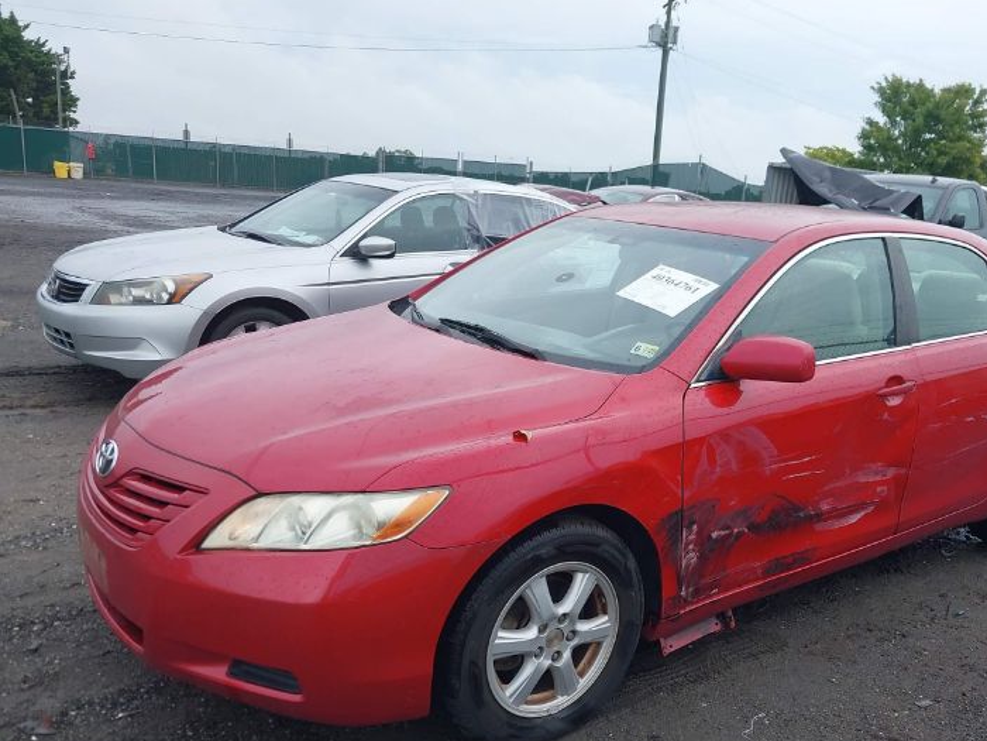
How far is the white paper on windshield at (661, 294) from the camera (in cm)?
356.2
